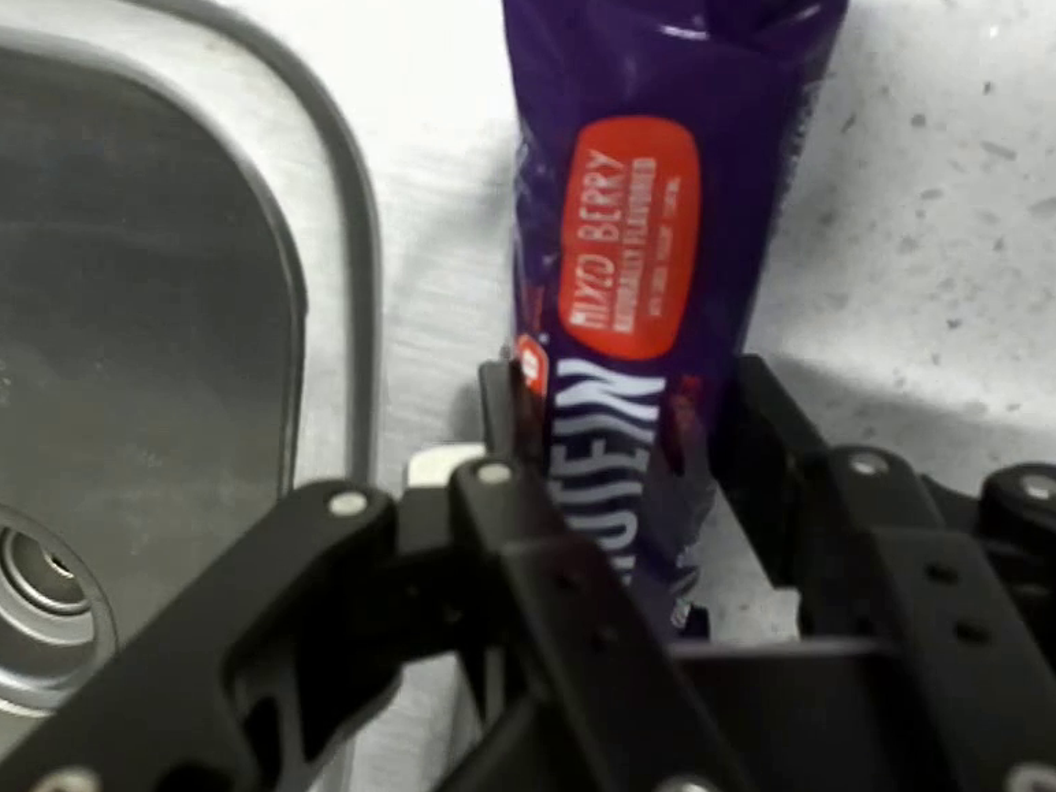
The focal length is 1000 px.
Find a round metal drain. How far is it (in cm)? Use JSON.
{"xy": [3, 608], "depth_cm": 47.4}
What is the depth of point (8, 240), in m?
0.360
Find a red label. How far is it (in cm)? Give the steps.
Position in the image: (629, 227)
Edge pixels: (563, 230), (695, 243)
Apparent size = √((695 - 563)² + (243 - 230)²) = 133 px
Real size ≈ 1.8 cm
Distance from the camera = focal length × real size / apparent size = 1000 × 1.8 / 133 = 13.5 cm
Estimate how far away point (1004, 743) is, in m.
0.076
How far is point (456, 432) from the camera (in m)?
0.195
